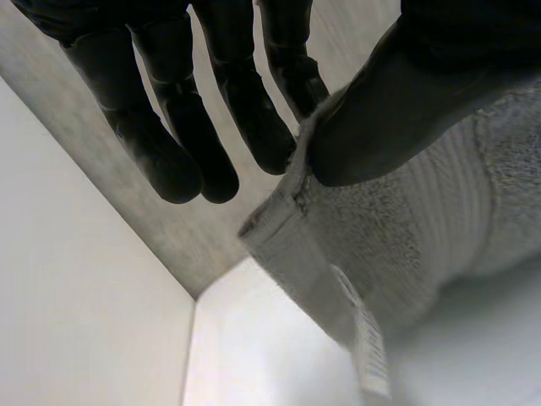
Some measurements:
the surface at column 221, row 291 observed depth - 67 cm
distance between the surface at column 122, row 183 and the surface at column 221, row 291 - 29 cm
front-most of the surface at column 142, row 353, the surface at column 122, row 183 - The surface at column 142, row 353
